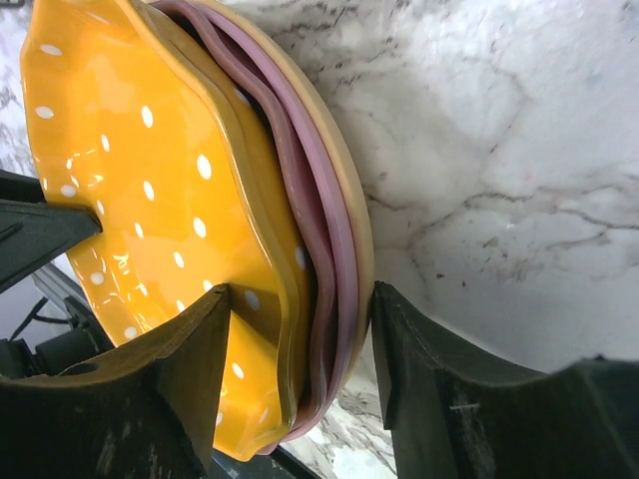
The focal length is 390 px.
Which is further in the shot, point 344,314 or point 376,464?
point 376,464

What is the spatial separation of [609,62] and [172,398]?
0.126 meters

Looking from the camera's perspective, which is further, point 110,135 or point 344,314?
point 110,135

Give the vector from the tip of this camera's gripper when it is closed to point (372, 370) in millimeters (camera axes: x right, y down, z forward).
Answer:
(29, 40, 33)

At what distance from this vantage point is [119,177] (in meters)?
0.180

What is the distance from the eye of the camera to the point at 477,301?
135mm

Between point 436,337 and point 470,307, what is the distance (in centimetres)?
5.3

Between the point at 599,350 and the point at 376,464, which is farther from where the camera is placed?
the point at 376,464

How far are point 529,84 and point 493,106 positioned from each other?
11 mm

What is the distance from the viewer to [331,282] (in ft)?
0.386

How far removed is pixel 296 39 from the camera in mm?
149

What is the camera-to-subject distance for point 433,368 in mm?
73

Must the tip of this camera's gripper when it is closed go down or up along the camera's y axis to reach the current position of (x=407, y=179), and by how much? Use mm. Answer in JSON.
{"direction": "up", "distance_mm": 42}

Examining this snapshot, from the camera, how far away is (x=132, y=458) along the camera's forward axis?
6.8cm

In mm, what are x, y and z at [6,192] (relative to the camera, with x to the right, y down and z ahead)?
(-192, -31, 235)

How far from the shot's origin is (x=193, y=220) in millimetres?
146

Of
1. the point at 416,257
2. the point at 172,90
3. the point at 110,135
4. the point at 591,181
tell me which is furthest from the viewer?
the point at 110,135

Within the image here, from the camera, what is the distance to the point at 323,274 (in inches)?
4.58

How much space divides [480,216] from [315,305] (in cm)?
6.0

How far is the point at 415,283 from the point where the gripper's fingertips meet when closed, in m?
0.042

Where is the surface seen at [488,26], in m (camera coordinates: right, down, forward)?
(0.045, -0.059, 0.106)

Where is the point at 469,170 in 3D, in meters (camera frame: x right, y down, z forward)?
(0.046, -0.023, 0.122)

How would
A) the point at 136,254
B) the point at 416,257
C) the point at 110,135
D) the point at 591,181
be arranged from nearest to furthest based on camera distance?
the point at 591,181, the point at 416,257, the point at 110,135, the point at 136,254

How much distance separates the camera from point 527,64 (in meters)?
0.103

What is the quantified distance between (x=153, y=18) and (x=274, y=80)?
38mm

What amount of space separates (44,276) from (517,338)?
670 mm

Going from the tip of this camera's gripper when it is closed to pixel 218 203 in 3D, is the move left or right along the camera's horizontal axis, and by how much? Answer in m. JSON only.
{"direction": "left", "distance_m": 0.029}
